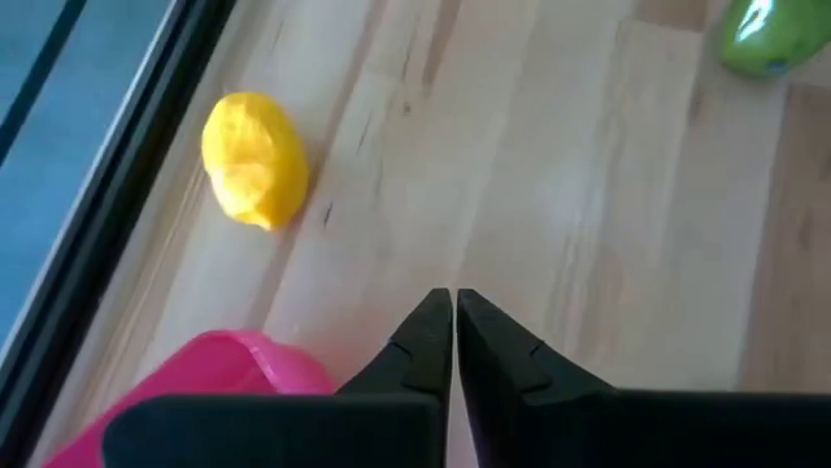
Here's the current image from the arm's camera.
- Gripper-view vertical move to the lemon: Up
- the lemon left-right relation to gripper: Left
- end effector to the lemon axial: 9.6 centimetres
